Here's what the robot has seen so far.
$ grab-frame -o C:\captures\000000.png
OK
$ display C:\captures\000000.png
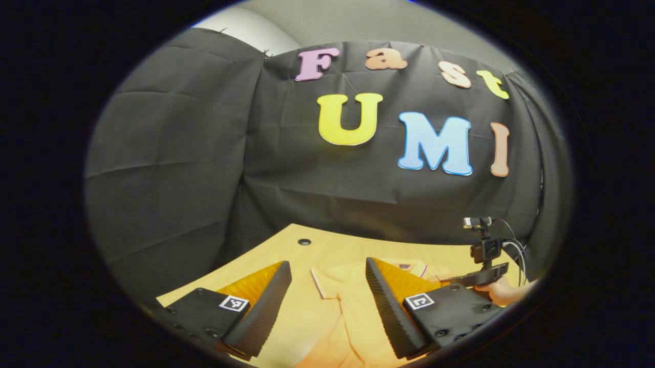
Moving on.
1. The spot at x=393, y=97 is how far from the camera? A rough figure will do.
71 cm
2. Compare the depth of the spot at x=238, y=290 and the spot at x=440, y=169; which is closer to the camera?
the spot at x=238, y=290
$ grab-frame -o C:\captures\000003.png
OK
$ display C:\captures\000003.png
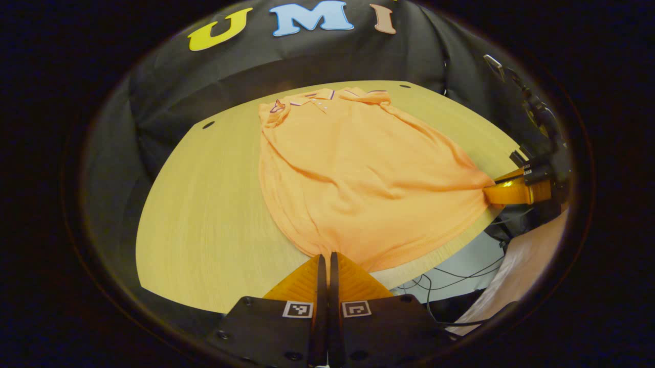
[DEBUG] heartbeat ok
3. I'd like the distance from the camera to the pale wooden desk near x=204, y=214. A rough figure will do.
20 cm
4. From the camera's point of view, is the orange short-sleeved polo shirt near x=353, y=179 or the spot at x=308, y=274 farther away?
the orange short-sleeved polo shirt near x=353, y=179
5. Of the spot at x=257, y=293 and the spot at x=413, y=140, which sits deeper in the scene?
the spot at x=413, y=140
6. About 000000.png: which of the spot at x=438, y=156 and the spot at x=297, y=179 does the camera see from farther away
the spot at x=297, y=179
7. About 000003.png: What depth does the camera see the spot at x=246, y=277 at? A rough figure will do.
14 cm
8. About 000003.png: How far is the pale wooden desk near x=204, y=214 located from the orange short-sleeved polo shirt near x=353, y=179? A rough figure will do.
24 cm
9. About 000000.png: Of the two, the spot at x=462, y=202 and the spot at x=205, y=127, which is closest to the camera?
the spot at x=462, y=202
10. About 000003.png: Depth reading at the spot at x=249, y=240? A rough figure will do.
17 cm
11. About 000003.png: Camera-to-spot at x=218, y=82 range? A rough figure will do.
47 cm
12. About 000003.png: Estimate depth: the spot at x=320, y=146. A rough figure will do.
28 cm
